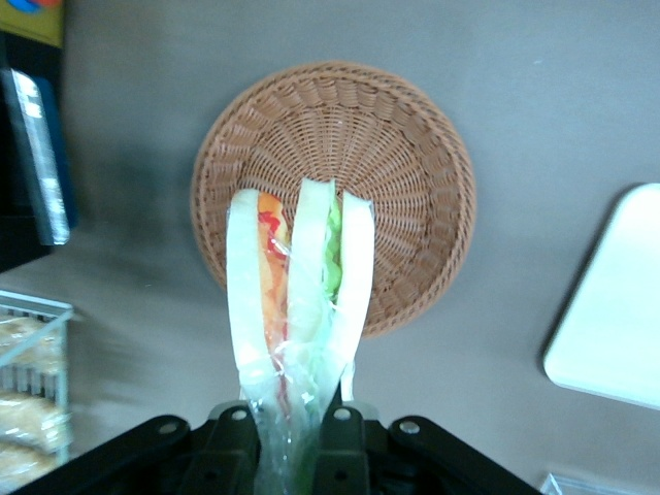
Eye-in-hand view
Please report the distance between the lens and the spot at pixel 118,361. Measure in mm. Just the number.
552

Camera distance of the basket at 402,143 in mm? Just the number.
434

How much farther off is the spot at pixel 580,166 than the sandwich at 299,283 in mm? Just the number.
297

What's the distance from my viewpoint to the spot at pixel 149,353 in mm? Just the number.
545

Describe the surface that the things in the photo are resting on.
They are resting on a plain, smooth grey surface.

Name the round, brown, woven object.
A wicker basket

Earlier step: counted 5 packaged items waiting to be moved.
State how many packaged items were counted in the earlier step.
In the earlier step, 5 packaged items were counted.

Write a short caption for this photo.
Gripper holding a wrapped sandwich

